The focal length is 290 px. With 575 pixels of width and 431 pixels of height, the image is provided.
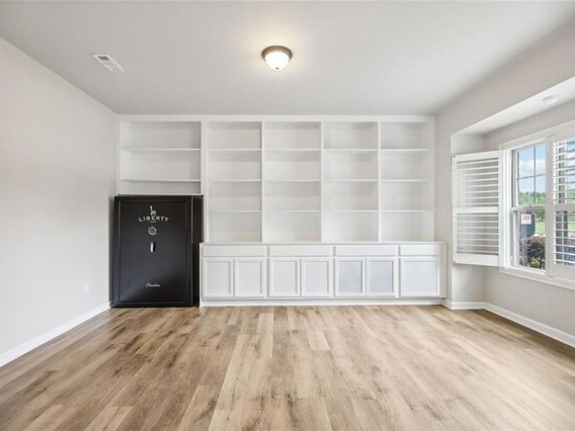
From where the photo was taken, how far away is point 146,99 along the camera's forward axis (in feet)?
12.0

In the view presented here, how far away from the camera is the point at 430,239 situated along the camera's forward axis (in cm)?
448

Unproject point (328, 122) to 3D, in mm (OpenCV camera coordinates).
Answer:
(618, -1412, 4424)

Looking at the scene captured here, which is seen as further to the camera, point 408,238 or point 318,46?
point 408,238

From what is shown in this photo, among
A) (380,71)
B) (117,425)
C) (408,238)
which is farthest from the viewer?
(408,238)

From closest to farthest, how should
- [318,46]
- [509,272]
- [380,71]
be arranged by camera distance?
1. [318,46]
2. [380,71]
3. [509,272]

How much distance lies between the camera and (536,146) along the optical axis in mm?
3328

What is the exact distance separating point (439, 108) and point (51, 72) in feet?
15.5

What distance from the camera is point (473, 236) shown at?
3.90 m

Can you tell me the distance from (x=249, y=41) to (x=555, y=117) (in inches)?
123

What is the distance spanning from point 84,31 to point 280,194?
2986 millimetres

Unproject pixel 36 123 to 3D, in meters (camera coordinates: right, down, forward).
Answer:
(-2.44, -0.89, 2.75)

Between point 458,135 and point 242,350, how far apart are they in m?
3.84

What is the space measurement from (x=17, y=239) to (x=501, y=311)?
17.4ft

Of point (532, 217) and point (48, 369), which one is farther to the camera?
point (532, 217)

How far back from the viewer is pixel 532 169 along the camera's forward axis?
340 centimetres

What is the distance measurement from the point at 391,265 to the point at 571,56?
9.04 ft

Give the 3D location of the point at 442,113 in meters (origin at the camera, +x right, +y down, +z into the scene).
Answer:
(2.20, -1.45, 4.17)

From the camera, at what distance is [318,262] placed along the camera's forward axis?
4067 mm

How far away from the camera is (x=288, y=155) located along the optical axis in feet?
15.0

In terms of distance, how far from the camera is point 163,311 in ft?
12.5

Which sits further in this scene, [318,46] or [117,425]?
[318,46]

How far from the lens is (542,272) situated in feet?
10.5
